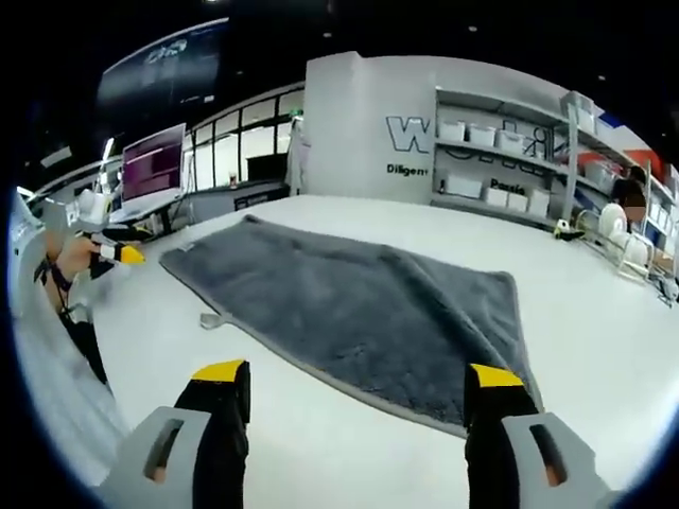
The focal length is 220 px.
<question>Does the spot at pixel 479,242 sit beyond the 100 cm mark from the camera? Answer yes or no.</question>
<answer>no</answer>
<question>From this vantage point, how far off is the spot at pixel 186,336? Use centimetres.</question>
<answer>approximately 20.4 cm</answer>
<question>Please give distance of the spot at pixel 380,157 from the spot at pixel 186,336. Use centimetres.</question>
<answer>approximately 281.5 cm</answer>
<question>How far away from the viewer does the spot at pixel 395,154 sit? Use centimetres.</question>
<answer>approximately 249.9 cm</answer>
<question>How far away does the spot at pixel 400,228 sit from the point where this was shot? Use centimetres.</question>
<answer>approximately 63.0 cm</answer>
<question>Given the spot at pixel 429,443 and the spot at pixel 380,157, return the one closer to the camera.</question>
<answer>the spot at pixel 429,443</answer>
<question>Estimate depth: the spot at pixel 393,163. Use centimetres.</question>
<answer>approximately 255.4 cm</answer>
